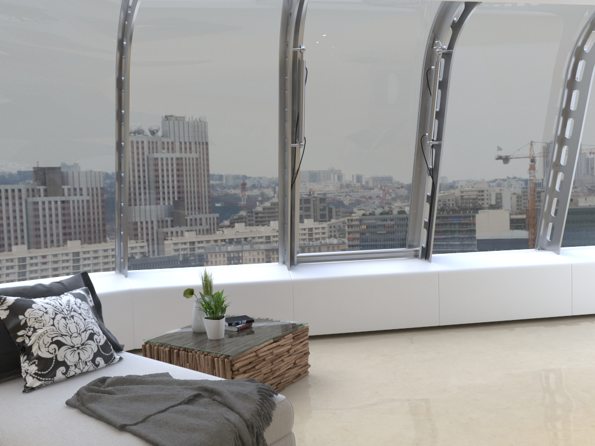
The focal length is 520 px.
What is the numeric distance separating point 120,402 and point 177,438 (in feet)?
1.56

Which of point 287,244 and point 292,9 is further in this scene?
point 287,244

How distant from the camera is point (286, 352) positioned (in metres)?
3.92

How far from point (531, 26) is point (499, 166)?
1.45m

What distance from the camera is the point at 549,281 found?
18.3 ft

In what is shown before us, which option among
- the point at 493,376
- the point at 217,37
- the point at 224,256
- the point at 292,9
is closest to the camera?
the point at 493,376

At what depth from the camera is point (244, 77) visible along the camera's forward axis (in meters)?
4.94

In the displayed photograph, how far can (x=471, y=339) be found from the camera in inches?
199

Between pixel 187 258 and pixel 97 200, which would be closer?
pixel 97 200

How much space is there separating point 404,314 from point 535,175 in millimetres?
2204

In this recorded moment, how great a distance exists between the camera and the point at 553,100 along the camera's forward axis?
5532mm

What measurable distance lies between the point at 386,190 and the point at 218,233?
72.9 inches

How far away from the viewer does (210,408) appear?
244 cm

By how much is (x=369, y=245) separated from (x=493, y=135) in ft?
5.86

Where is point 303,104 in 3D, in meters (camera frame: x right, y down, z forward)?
(0.06, -1.10, 4.81)

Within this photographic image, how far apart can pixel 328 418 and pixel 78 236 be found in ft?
9.96

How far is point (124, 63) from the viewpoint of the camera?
15.3 ft

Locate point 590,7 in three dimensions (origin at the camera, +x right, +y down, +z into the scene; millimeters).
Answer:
(2819, -2071, 4956)

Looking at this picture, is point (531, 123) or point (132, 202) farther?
point (531, 123)

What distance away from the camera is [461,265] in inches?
216

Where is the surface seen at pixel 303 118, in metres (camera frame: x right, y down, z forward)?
(0.06, -0.99, 4.86)

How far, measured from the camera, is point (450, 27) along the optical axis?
4729mm

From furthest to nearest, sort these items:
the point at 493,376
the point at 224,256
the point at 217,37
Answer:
1. the point at 224,256
2. the point at 217,37
3. the point at 493,376
